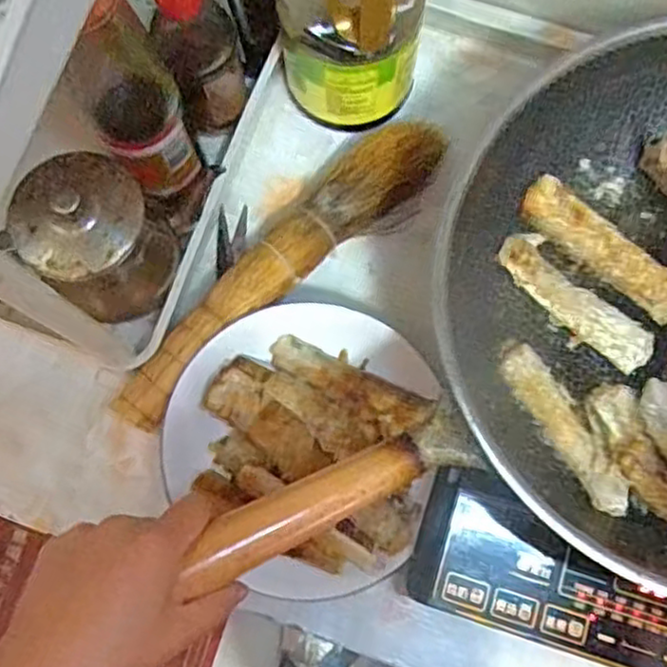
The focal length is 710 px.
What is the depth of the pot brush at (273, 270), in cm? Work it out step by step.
Edges: (113, 409), (442, 133)
Real size across the view ≈ 31.2 cm
Size in the image = sqrt((442 - 113)^2 + (409 - 133)^2) = 429 px
Depth = focal length * real size / size in the image = 710 * 31.2 / 429 = 51.6 cm
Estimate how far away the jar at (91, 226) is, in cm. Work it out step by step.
Edges: (20, 181), (166, 294)
Real size across the view ≈ 12.0 cm
Size in the image = sqrt((166 - 20)^2 + (294 - 181)^2) = 185 px
Depth = focal length * real size / size in the image = 710 * 12.0 / 185 = 46.1 cm
